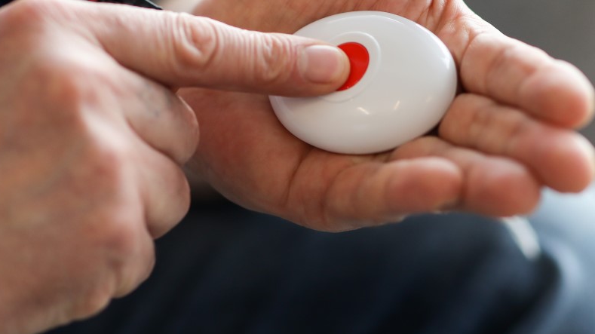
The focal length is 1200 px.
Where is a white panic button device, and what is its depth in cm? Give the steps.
Location: (375, 86)
Edges: (292, 132), (444, 44)
Apparent span = sqrt((444 - 292)^2 + (132 - 44)^2) = 176 px
Real span ≈ 5.5 cm
Depth = focal length * real span / apparent span = 1200 * 5.5 / 176 = 37.5 cm
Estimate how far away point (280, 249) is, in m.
0.493
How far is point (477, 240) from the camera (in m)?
0.486
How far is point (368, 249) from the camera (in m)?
0.489
